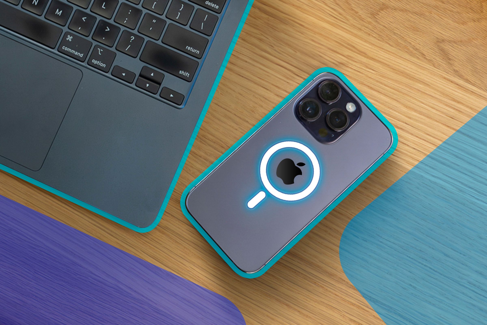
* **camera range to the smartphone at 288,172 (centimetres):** 29.5
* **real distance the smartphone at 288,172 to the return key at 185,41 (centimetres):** 11.6
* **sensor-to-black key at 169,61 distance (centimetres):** 28.4
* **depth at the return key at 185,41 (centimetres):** 28.4
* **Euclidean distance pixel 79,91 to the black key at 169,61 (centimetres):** 6.8
